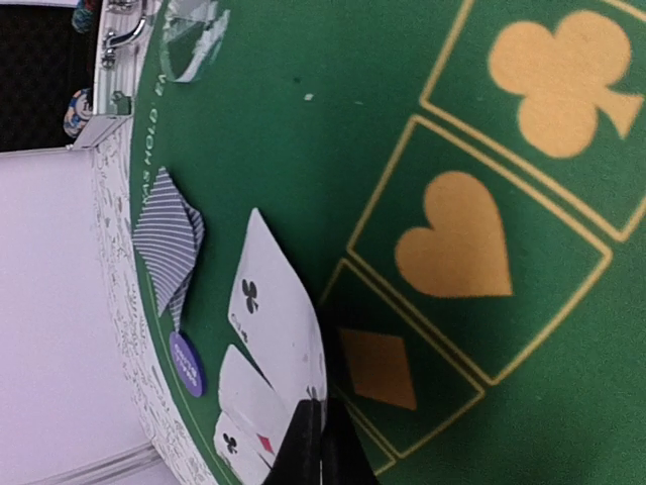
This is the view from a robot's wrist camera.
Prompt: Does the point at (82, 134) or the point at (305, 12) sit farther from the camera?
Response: point at (82, 134)

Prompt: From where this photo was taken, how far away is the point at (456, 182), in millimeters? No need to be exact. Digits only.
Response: 73

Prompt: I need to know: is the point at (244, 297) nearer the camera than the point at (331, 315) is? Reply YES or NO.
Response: NO

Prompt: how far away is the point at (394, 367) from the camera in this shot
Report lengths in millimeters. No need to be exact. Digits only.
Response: 93

